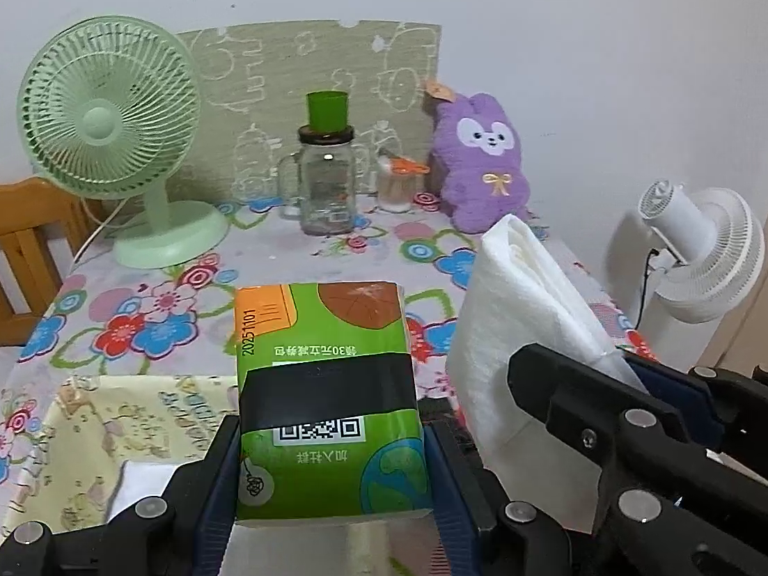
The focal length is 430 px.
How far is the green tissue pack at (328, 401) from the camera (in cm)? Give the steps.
Physical size ≈ 4.7 cm
Edge pixels: (239, 403), (415, 400)
Size in the image = √((415 - 239)² + (403 - 400)²) = 176 px
Distance = focal length · physical size / size in the image = 430 · 4.7 / 176 = 11.5 cm
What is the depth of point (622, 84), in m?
0.570
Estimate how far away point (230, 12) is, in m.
0.488
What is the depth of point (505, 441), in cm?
12.8
